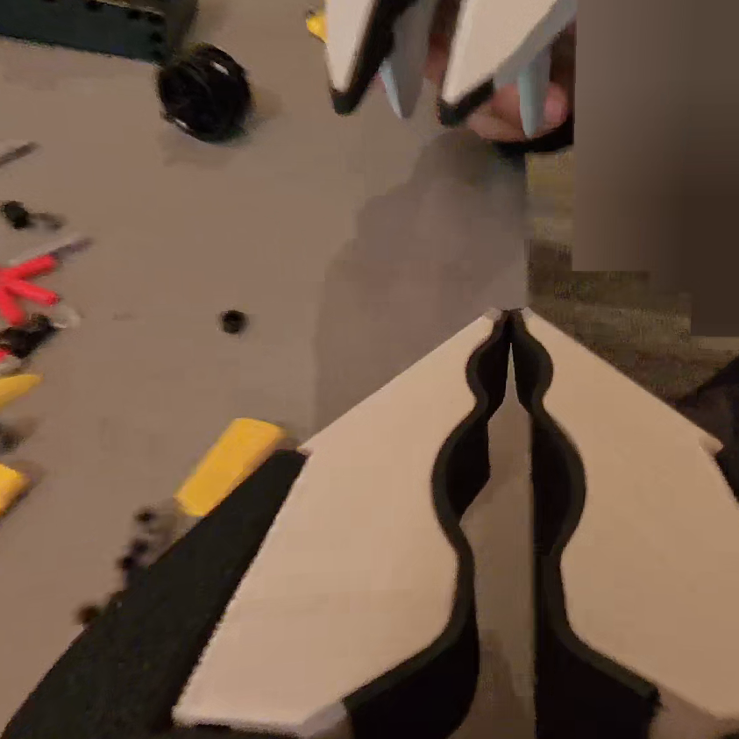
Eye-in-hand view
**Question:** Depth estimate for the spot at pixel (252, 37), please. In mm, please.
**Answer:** 366 mm

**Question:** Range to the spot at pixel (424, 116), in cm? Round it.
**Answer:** 33 cm

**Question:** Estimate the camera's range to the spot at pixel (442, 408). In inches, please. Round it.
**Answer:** 4 in

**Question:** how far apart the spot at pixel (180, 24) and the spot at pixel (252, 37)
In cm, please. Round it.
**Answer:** 3 cm

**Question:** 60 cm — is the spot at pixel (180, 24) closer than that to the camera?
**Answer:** yep

